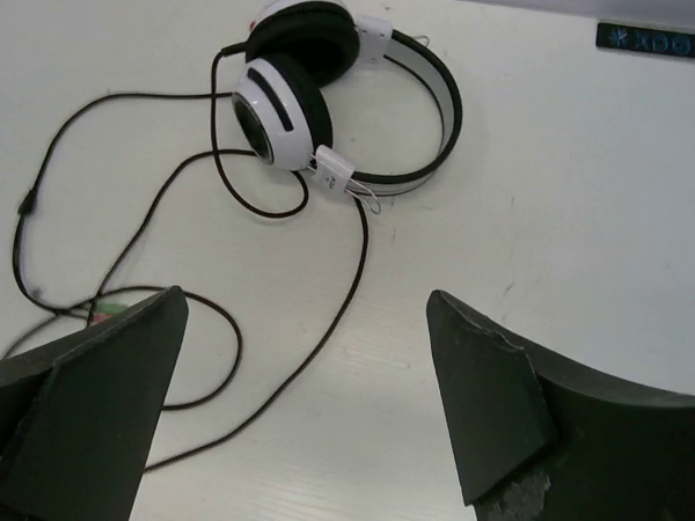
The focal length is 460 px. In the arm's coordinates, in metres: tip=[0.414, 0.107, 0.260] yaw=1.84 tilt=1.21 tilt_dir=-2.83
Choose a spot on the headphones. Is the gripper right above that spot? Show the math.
Headphones: pixel (305, 41)
Where the gripper would land: (344, 360)
Offset right in the picture: about -0.029 m
Offset up in the picture: about 0.258 m
Picture right, in the arm's axes = (cos(yaw), sin(yaw)) = (cos(1.84), sin(1.84)) = (-0.266, 0.964)
Picture up, in the arm's axes = (-sin(yaw), cos(yaw)) = (-0.964, -0.266)
Move = offset right * picture right + offset up * picture up = -0.029 * (-0.266, 0.964) + 0.258 * (-0.964, -0.266) = (-0.241, -0.097) m
Target = tip + move = (0.414, 0.107) + (-0.241, -0.097) = (0.173, 0.010) m
Length of the move = sqrt((-0.241)^2 + (-0.097)^2) = 0.260 m
Lined up (within 0.02 m)? 0.260 >= 0.02, so no
